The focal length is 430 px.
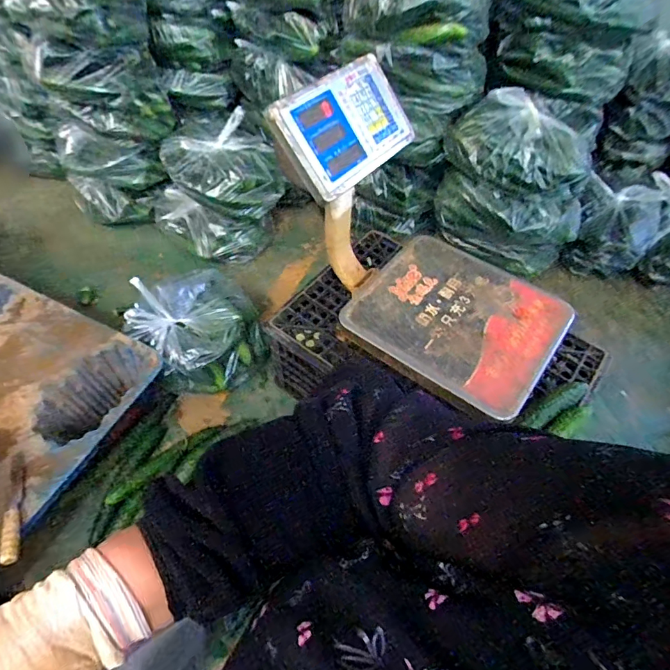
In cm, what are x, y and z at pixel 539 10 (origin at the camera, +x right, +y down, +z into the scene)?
(49.4, -78.5, 104.8)

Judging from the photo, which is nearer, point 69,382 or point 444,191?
point 69,382

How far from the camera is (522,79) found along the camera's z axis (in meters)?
1.167

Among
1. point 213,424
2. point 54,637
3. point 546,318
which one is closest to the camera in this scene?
point 54,637

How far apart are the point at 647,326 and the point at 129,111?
1.633 metres

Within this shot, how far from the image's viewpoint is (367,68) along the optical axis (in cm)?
66.8

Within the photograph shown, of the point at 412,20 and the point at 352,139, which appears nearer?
the point at 352,139

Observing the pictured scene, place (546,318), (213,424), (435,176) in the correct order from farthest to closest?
1. (435,176)
2. (213,424)
3. (546,318)

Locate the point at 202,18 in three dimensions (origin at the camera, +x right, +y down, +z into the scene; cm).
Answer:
(-37.9, -90.3, 123.7)

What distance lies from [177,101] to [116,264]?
555 millimetres

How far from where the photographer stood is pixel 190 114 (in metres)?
1.392

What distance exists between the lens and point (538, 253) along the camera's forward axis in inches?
48.66

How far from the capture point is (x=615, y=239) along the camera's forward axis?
1145 mm

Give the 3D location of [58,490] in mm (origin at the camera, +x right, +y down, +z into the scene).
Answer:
(-496, 280, 778)

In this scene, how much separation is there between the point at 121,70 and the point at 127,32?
0.089m

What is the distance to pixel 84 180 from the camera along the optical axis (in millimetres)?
1313

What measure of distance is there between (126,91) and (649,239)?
1.459 metres

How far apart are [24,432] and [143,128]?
91.2 cm

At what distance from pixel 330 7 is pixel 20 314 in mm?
1116

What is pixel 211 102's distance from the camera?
138.5 centimetres

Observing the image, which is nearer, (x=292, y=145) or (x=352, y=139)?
(x=292, y=145)

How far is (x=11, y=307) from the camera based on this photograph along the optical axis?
3.271 feet

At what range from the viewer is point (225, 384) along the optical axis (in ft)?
3.308
